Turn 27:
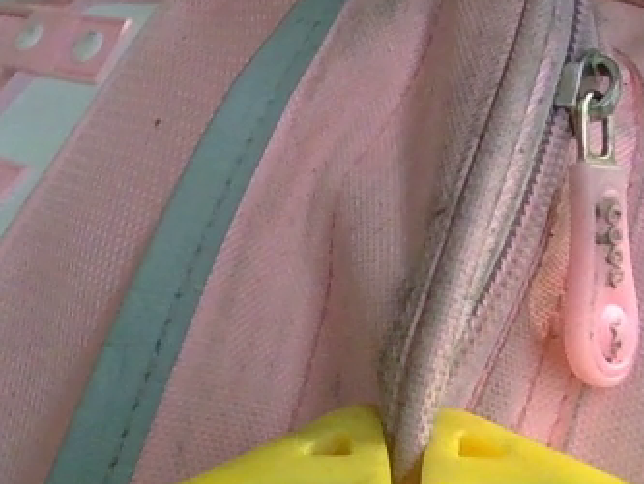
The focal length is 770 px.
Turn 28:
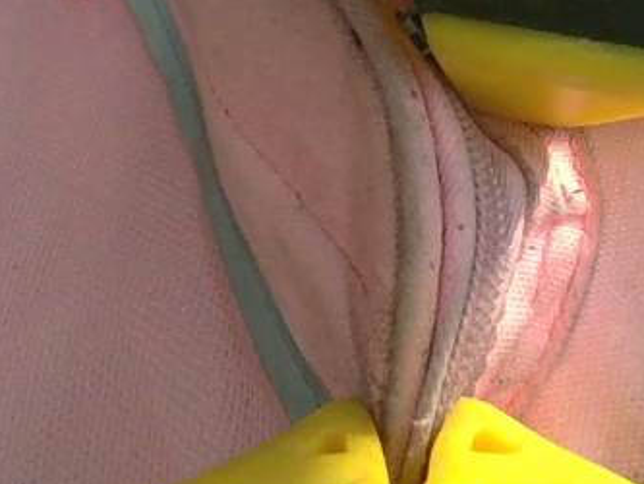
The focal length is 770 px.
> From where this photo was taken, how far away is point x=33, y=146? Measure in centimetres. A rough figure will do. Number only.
18
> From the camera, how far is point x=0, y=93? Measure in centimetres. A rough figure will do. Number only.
19
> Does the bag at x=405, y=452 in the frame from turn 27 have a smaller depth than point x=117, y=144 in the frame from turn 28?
yep
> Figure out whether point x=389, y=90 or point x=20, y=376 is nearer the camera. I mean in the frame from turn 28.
point x=389, y=90
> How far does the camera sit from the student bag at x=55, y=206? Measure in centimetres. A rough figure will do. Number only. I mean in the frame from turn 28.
17
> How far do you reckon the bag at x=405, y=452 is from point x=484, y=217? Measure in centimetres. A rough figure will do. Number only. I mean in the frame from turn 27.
3
